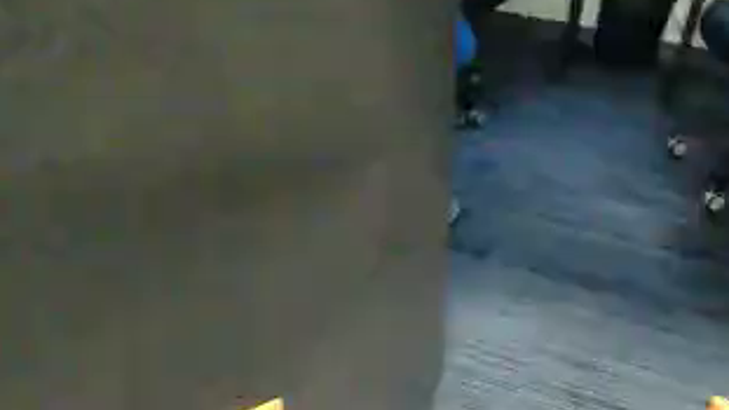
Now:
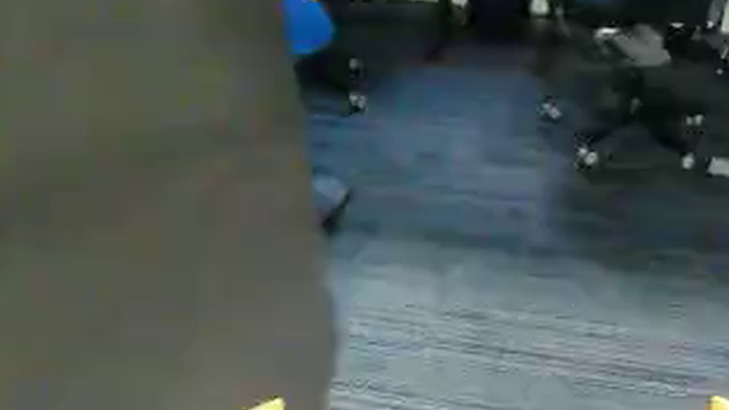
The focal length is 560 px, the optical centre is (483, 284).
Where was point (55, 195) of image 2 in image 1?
[227, 236]
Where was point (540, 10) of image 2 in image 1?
[671, 41]
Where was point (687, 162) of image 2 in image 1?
out of view
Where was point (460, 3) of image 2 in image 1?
[589, 26]
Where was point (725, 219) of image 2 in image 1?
out of view
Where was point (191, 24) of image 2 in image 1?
[375, 45]
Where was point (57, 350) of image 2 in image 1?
[201, 408]
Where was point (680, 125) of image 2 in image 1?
out of view
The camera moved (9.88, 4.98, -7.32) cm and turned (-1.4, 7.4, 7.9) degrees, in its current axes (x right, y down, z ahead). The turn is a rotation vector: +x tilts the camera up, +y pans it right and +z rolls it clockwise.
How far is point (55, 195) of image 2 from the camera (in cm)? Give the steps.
Same point in image 1: (227, 236)
Lens distortion: small
Without the rotation = (227, 236) rotated by (1.4, -7.4, -7.9) degrees = (128, 262)
Disparity in x = 128 − 55 = 73 px
Pixels from centre = 128 − 483 = -355 px
Depth = (focal length × move right − pixels from centre × move ahead) / disparity = (560 × 9.88 − (-355) × (-7.32)) / 73 = (5532.8 − 2598.6) / 73 = 2934.2 / 73 = 40.2 cm
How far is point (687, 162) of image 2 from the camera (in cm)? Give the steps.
Same point in image 1: out of view, so can't triangulate
Depth ≈ 198.3 cm
